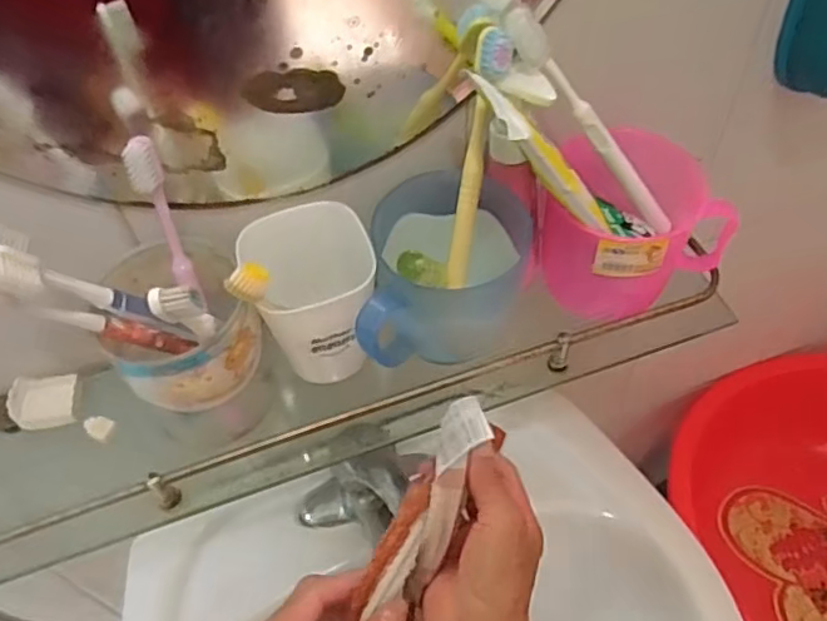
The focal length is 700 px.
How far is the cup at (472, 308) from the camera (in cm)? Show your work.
Edges: (443, 170), (443, 364)
Physical span ~ 11.2 cm
Span in pixels = 364 - 170 = 194 px
Distance from the camera = focal length * physical span / span in pixels = 700 * 11.2 / 194 = 40.4 cm
